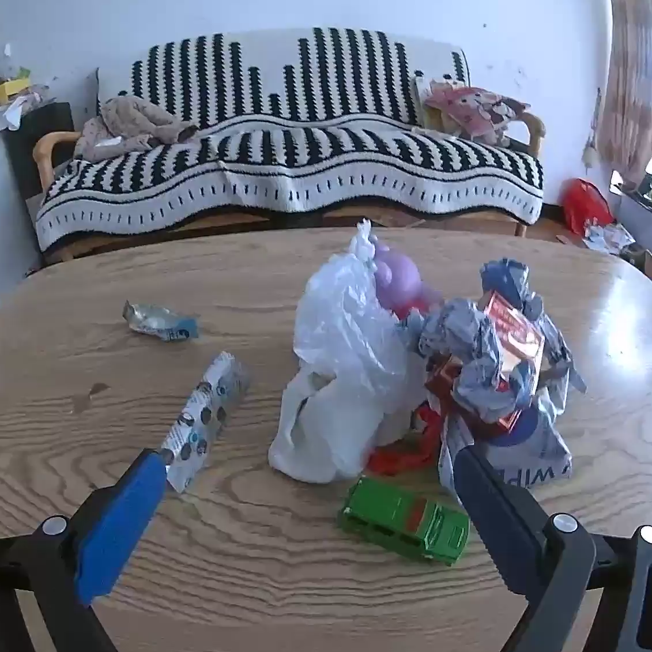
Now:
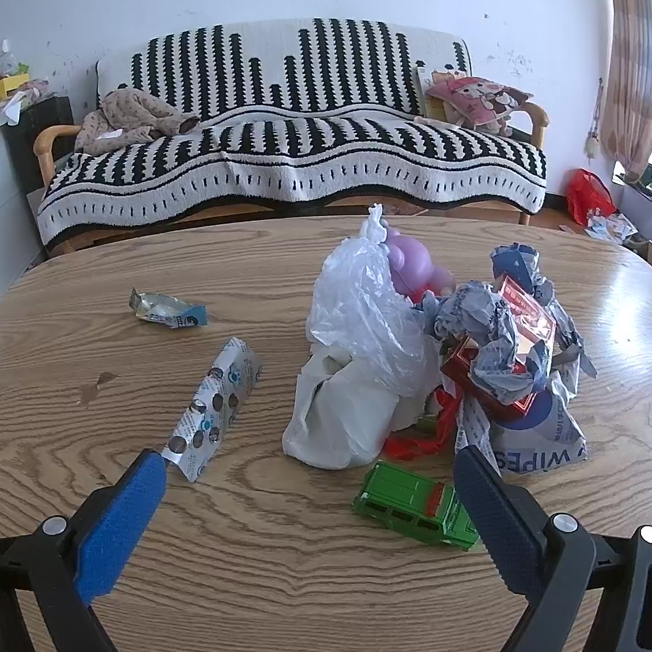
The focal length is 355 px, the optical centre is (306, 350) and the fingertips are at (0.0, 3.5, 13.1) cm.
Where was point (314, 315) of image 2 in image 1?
[297, 333]
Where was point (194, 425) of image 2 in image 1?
[182, 438]
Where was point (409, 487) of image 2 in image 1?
[391, 503]
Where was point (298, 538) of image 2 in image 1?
[282, 549]
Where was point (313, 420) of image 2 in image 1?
[298, 435]
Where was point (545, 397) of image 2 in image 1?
[530, 414]
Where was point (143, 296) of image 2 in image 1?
[136, 307]
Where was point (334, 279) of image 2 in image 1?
[316, 298]
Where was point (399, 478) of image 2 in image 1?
[382, 493]
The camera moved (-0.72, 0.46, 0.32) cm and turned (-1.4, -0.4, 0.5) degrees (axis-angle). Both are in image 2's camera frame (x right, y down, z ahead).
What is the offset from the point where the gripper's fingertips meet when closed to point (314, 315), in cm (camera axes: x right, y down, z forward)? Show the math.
Match in image 1: (297, 333)
Lens distortion: small
With the camera's turn undone = (297, 333) rotated by (1.4, 0.4, -0.5) degrees = (299, 324)
Disparity in x = 299 - 314 = -15 px
Pixels from centre = 299 - 306 = -7 px
Depth = (focal length · move right - pixels from centre · move ahead) / disparity = (355 · (-0.72) - (-7) · 0.32) / (-15) = (-255.6 - (-2.24)) / (-15) = -253.36 / (-15) = 16.9 cm
Right of the camera = (x - centre x) · depth / focal length = (314 - 306) · 16.9 / 355 = 0.4 cm
Down from the camera = (y - centre y) · depth / focal length = (315 - 350) · 16.9 / 355 = -1.7 cm
From the fingertips = (right, down, depth) - fingertips = (0.4, -1.7, 16.9) - (0.0, 3.5, 13.1) = (0.4, -5.2, 3.8) cm
Between the fingers? no
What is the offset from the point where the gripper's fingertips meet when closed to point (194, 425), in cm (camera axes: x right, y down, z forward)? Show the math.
Match in image 1: (182, 438)
Lens distortion: small
With the camera's turn undone = (182, 438) rotated by (1.4, 0.4, -0.5) degrees = (186, 430)
Disparity in x = 186 - 194 = -8 px, too small to triangulate
Estimated depth ≈ 20.8 cm
Right of the camera ≈ -6.9 cm
Down from the camera ≈ 4.6 cm
From the fingertips = (right, down, depth) - fingertips = (-6.9, 4.6, 20.8) - (0.0, 3.5, 13.1) = (-6.9, 1.1, 7.7) cm
Between the fingers? no
